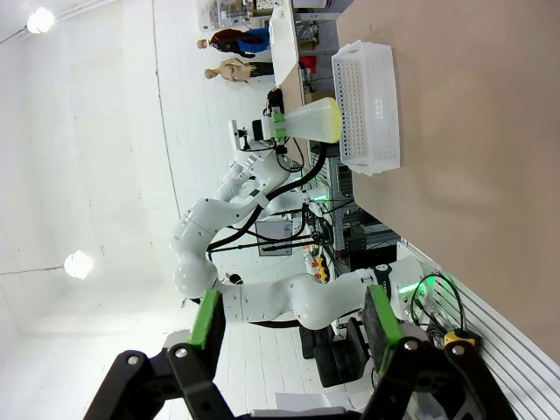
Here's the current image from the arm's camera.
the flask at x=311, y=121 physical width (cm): 8.1
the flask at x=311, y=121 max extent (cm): 12.0
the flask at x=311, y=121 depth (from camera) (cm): 65.9
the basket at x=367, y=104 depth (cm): 59.7
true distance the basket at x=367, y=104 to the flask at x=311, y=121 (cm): 12.7
